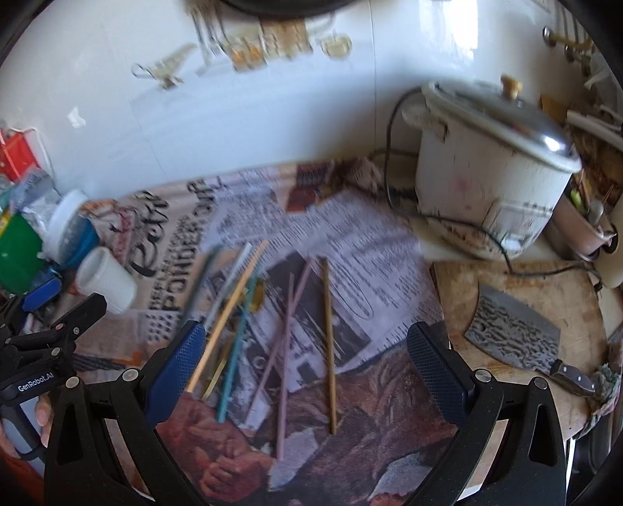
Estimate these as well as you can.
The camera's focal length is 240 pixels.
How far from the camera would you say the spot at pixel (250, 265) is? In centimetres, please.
34.4cm.
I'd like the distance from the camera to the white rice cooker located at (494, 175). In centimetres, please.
18.6cm.
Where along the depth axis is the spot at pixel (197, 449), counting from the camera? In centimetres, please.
19.6cm.
